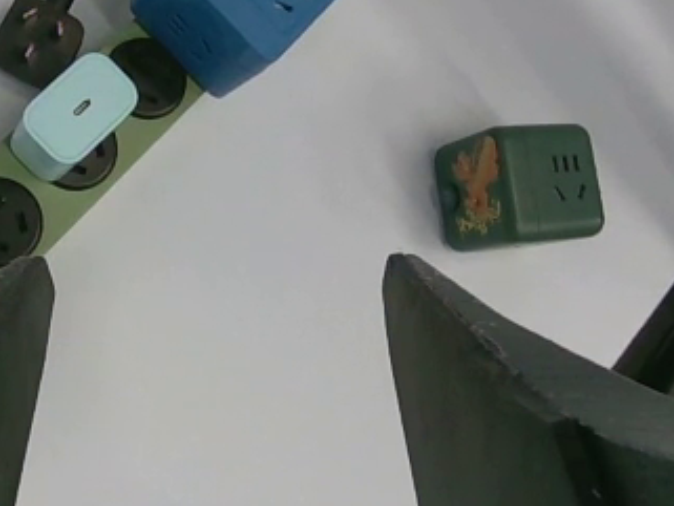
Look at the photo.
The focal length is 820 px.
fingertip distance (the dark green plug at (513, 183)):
27.2cm
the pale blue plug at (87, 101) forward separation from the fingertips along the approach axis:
13.6cm
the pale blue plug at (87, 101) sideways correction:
left: 4.8cm
